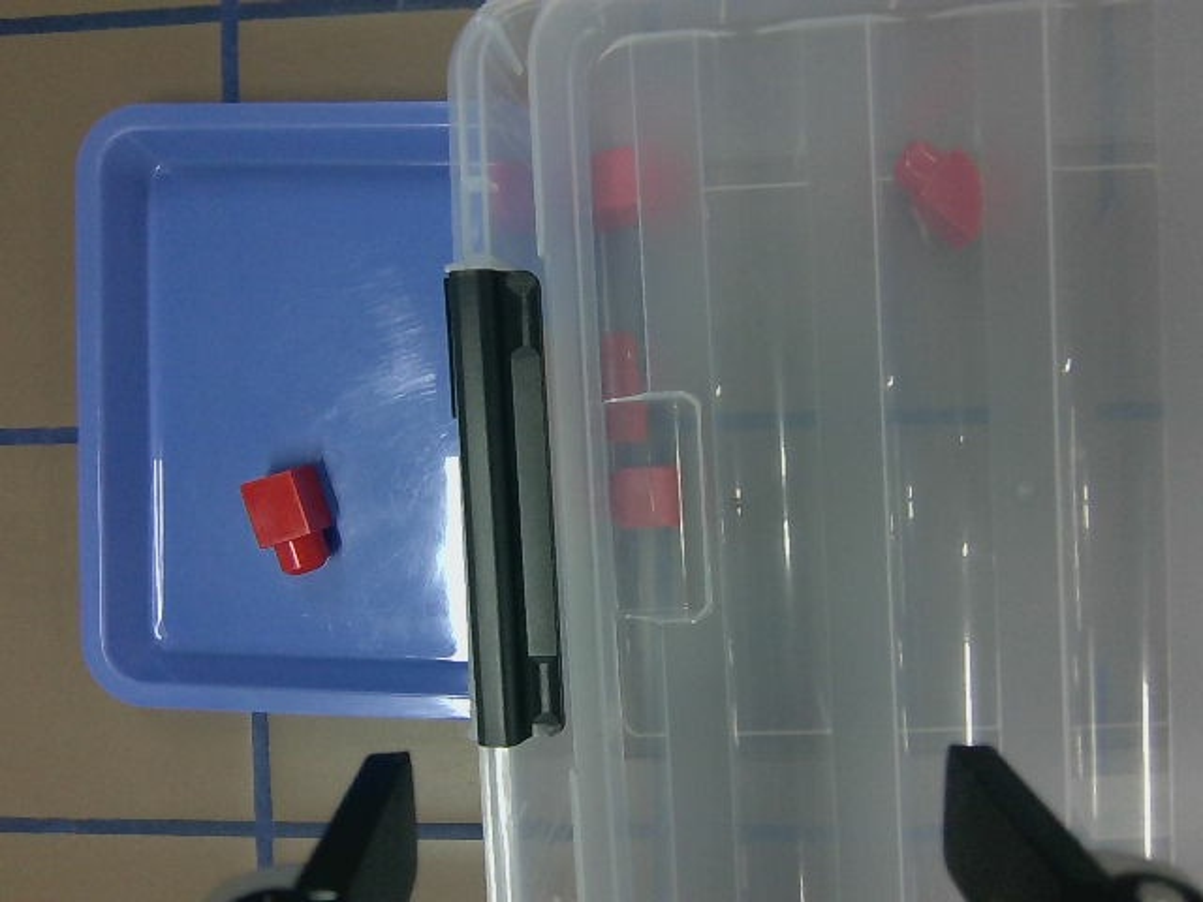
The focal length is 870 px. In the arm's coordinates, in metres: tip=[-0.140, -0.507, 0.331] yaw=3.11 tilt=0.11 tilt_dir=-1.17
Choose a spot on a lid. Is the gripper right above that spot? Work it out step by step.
Lid: at (265, 245)
Spot straight below the gripper: (661, 548)
Error right in the picture ~ -0.218 m
Error up in the picture ~ 0.174 m
Picture right, in the arm's axes = (cos(yaw), sin(yaw)) = (cos(3.11), sin(3.11)) = (-1.000, 0.032)
Picture up, in the arm's axes = (-sin(yaw), cos(yaw)) = (-0.032, -1.000)
Move = error right * picture right + error up * picture up = -0.218 * (-1.000, 0.032) + 0.174 * (-0.032, -1.000) = (0.212, -0.181) m
Goal = tip + move = (-0.140, -0.507) + (0.212, -0.181) = (0.072, -0.688) m
Length of the move = sqrt(0.212**2 + (-0.181)**2) = 0.279 m
Lined up (within 0.02 m)? 0.279 >= 0.02, so no
